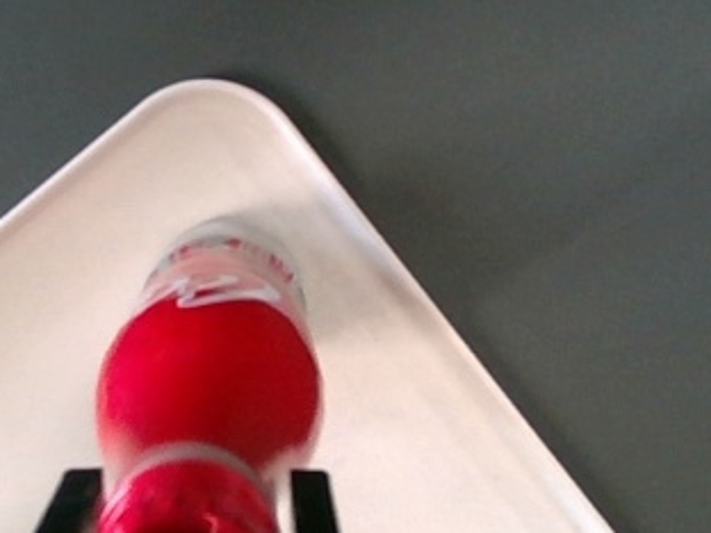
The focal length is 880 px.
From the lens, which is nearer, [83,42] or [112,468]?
[112,468]

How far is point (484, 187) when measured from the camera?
313 mm

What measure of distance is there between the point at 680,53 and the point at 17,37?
231 mm

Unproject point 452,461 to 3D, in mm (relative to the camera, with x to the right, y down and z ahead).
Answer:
(33, 68, 319)

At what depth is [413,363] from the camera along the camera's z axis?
12.32 inches

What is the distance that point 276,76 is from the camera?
0.31 m

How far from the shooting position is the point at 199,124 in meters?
0.30

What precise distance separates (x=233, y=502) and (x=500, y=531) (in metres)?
0.23

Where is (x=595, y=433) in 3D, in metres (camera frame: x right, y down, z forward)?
(0.083, 0.058, 0.326)

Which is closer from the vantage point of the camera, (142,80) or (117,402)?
(117,402)

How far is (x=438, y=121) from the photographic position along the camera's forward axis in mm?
310

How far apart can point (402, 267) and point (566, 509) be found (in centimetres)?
10.4

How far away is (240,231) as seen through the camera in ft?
0.94

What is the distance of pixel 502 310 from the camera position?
12.53 inches

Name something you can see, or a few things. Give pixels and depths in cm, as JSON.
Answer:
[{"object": "bottle", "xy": [206, 388], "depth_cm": 15.5}]

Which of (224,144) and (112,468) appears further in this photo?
(224,144)

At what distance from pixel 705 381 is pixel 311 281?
14.1cm

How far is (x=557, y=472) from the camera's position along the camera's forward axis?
32.4cm
